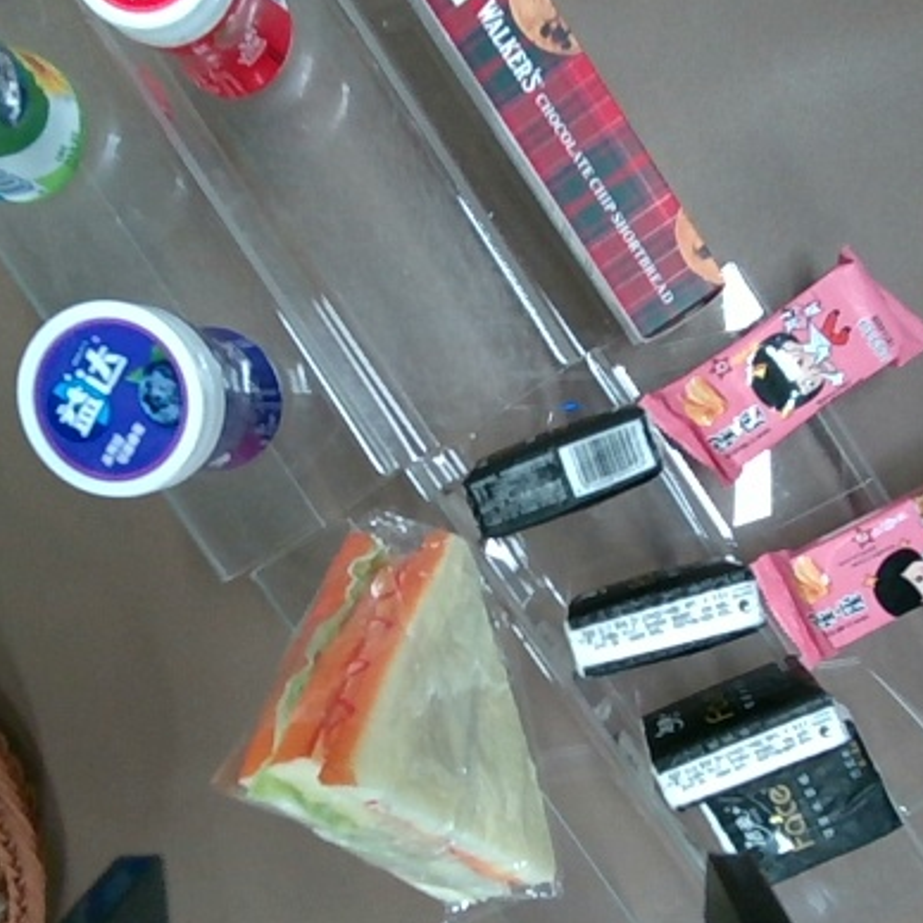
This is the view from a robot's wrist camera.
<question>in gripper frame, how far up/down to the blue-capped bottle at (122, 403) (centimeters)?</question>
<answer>Go 8.0 centimeters up.</answer>
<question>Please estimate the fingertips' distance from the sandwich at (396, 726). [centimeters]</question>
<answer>roughly 10.7 centimeters</answer>
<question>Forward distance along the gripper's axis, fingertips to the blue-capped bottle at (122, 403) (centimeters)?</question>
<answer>10.9 centimeters forward.</answer>
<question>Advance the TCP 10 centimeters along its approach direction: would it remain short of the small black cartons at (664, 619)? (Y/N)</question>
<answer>Y</answer>
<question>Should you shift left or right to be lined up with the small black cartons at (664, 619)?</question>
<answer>Right, as far as I can tell.</answer>
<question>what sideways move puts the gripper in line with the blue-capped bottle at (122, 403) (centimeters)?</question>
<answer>Roughly 9.6 centimeters left.</answer>
